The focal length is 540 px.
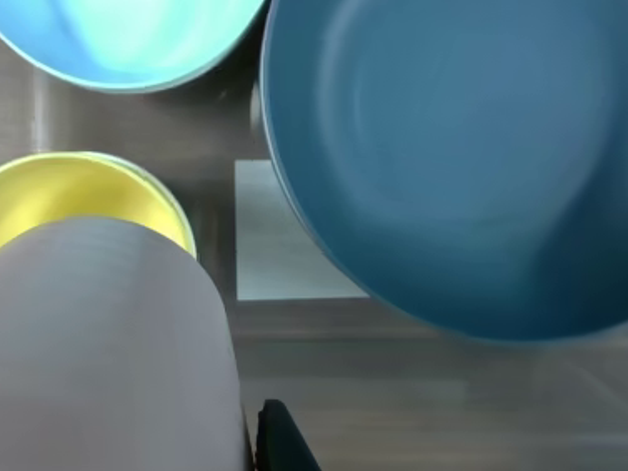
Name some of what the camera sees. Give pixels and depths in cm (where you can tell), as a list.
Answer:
- small yellow bowl (19, 218)
- light blue bowl (110, 0): 23.5 cm
- white label (269, 242): 27.9 cm

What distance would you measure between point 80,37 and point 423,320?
0.631 ft

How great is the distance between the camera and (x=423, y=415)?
30.1cm

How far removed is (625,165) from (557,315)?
0.255ft

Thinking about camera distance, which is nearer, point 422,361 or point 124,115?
point 124,115

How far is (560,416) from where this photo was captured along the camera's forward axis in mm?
311

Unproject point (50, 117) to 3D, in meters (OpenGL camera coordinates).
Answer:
(-0.132, 0.060, -0.258)

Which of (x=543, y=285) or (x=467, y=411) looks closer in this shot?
(x=543, y=285)

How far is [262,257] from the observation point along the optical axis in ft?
0.917

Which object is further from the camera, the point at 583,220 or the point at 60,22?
the point at 583,220

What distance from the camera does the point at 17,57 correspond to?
0.253 m

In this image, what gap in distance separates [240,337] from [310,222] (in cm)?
9.6

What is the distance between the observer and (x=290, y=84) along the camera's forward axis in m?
0.226

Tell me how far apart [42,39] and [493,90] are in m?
0.202

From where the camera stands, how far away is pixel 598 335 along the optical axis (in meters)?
0.223

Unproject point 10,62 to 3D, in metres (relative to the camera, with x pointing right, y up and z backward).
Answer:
(-0.151, 0.086, -0.253)

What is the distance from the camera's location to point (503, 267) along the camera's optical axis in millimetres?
263

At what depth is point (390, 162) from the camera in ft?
0.853
